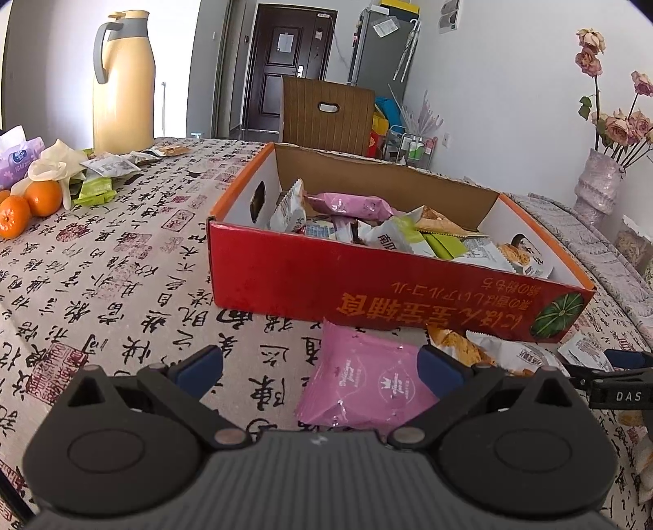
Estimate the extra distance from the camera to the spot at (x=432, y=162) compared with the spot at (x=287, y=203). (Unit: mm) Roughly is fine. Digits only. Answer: 1662
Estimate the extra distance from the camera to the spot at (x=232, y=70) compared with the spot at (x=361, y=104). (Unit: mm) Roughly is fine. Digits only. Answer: 1985
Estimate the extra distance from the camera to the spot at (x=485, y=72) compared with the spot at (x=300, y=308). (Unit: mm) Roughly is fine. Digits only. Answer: 1011
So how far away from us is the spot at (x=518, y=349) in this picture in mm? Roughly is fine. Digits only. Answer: 168
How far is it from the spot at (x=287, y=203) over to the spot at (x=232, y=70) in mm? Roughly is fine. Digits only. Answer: 3885
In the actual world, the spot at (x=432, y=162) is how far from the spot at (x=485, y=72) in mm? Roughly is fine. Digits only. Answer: 785
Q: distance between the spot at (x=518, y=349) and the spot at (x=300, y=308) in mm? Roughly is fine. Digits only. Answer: 152
